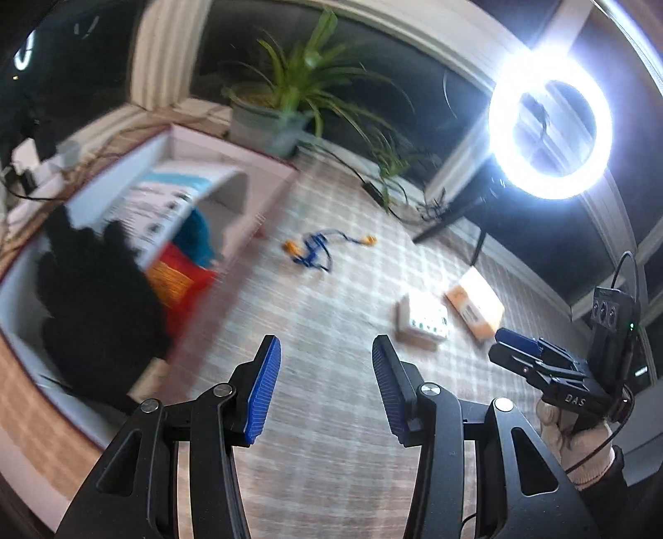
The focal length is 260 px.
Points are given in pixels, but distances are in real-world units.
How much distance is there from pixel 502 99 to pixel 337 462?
49.1cm

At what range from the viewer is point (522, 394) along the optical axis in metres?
0.346

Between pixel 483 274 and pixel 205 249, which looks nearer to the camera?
pixel 205 249

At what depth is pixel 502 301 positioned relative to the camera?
1.584 feet

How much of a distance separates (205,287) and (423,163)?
510 mm

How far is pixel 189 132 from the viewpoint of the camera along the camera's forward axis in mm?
245

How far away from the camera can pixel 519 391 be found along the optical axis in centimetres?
34.6

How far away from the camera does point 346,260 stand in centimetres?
35.9

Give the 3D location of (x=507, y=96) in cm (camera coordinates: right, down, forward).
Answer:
(25.3, -25.0, 21.9)

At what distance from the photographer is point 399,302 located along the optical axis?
35.2cm

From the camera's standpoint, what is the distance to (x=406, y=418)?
6.9cm

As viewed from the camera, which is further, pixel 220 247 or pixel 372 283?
pixel 372 283

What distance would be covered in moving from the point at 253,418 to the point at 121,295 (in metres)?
0.154

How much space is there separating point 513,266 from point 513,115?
1.689 ft

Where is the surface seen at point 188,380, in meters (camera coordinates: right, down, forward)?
(-0.127, 0.097, 0.196)

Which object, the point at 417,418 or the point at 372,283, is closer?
the point at 417,418

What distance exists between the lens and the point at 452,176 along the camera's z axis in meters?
0.473

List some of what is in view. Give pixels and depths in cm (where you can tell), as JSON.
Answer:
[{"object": "teal cloth", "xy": [196, 238], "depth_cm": 24.1}, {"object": "red pouch", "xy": [182, 273], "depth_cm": 20.5}, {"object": "white-and-blue packet", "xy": [165, 199], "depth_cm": 20.4}, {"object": "black glove", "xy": [95, 298]}, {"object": "red box", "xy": [232, 194], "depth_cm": 30.9}, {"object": "ring light", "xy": [548, 120]}]
